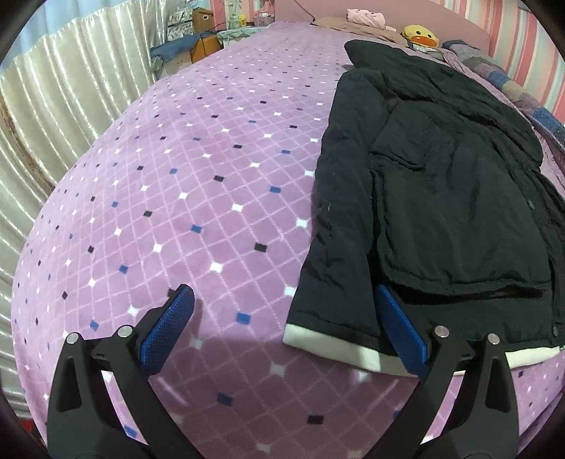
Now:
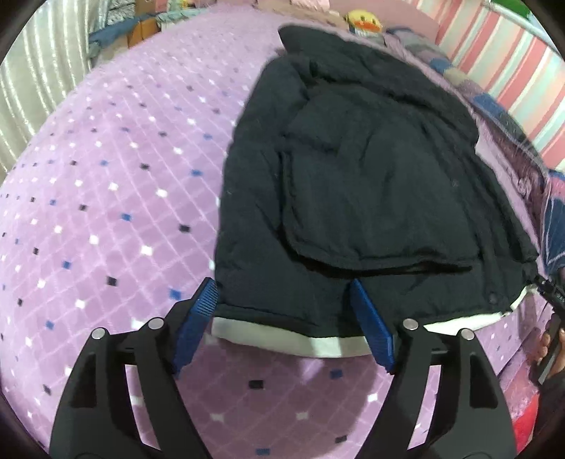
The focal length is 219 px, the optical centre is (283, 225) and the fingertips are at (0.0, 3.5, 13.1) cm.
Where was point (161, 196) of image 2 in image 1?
[237, 211]
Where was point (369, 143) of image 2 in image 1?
[453, 160]
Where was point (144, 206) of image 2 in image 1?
[216, 220]
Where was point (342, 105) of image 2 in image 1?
[422, 121]
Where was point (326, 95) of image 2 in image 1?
[405, 111]
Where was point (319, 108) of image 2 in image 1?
[402, 124]
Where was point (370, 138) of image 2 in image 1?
[453, 154]
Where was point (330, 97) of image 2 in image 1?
[409, 112]
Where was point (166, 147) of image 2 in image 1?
[241, 159]
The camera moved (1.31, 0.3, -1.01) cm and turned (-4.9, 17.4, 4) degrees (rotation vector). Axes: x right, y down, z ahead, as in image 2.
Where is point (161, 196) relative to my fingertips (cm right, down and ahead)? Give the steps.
Match in image 1: (237, 211)
Lens distortion: too large to triangulate
Depth ≈ 15.2 cm
Right of the camera ≈ -9.5 cm
Down from the camera ≈ -2.2 cm
From the fingertips = (right, down, depth) - fingertips = (-9.5, -2.2, 15.2) - (0.0, 3.5, 13.1) = (-9.5, -5.7, 2.1) cm
Would closing now pinch that exact spot? no
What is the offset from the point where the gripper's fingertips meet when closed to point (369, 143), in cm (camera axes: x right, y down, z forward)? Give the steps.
Match in image 1: (453, 160)
Lens distortion: too large to triangulate
Depth ≈ 18.0 cm
Right of the camera ≈ 7.9 cm
Down from the camera ≈ -7.6 cm
From the fingertips = (right, down, depth) - fingertips = (7.9, -7.6, 18.0) - (0.0, 3.5, 13.1) = (7.9, -11.1, 4.9) cm
Would closing now pinch that exact spot? no
